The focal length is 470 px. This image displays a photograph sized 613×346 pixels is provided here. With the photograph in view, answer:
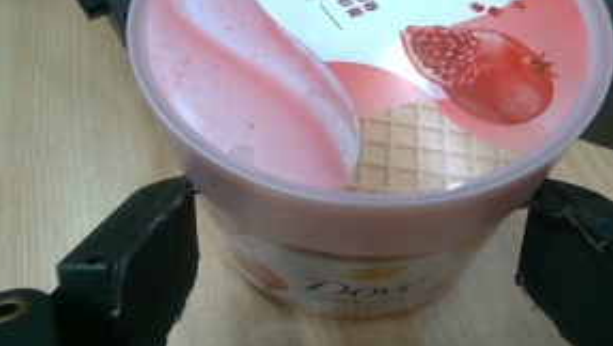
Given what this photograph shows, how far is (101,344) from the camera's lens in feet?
0.20

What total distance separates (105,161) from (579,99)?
0.14m

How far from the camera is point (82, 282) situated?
57 millimetres

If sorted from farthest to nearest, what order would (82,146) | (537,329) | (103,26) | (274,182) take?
(103,26) > (82,146) > (537,329) > (274,182)

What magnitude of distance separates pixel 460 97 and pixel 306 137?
1.00 inches

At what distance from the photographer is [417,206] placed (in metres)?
0.06

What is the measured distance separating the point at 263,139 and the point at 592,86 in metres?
0.05

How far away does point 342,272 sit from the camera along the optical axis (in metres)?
0.09

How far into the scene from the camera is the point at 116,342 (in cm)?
6.2

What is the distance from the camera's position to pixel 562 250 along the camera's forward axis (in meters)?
0.08

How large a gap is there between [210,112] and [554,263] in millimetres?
66

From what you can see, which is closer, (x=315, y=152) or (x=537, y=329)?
(x=315, y=152)

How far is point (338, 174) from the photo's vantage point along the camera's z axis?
66mm

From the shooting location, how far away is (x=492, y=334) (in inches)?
5.01

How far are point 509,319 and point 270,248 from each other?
83mm

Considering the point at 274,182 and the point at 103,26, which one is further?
the point at 103,26

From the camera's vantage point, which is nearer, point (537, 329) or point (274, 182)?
point (274, 182)

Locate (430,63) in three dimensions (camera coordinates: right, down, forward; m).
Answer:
(0.020, -0.018, 0.076)

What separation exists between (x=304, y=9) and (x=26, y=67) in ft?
0.47

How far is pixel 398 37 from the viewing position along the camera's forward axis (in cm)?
7.8

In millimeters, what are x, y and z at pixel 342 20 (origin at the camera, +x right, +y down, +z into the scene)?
(6, -26, 81)

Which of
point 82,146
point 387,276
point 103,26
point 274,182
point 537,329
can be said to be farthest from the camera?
point 103,26

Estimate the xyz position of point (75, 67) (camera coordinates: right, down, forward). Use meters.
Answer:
(-0.088, -0.040, 0.178)
